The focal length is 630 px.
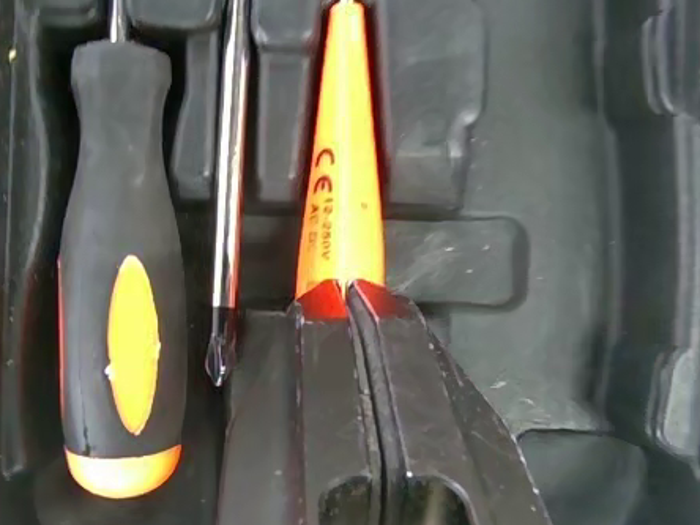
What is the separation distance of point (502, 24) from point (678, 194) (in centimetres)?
4.8

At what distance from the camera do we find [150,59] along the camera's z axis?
10.6 centimetres

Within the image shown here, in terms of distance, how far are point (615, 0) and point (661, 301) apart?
6.0 cm

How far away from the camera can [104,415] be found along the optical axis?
100mm

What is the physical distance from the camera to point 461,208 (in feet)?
0.427

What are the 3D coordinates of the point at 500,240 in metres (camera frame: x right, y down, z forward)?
(0.031, -0.005, 0.131)

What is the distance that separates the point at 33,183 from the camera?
0.104 meters

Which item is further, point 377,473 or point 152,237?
point 152,237

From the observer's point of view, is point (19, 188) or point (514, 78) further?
point (514, 78)

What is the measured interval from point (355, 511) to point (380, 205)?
68mm

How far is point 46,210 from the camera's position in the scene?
105 millimetres

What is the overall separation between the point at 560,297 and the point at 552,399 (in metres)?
0.021

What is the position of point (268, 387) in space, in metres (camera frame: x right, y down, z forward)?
(-0.009, 0.014, 0.068)

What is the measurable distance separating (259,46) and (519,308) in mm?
73

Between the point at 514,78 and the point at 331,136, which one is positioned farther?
the point at 514,78

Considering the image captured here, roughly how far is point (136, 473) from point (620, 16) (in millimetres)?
125

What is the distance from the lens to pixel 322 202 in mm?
106

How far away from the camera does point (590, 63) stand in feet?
0.436

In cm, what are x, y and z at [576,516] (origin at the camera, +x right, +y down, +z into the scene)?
(4.6, 5.2, 13.2)

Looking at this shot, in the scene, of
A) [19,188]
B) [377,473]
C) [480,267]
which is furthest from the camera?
[480,267]

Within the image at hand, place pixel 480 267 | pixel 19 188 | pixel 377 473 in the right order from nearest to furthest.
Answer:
pixel 377 473 → pixel 19 188 → pixel 480 267

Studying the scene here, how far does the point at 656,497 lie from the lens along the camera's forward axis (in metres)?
0.125

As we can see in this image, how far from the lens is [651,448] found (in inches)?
4.84
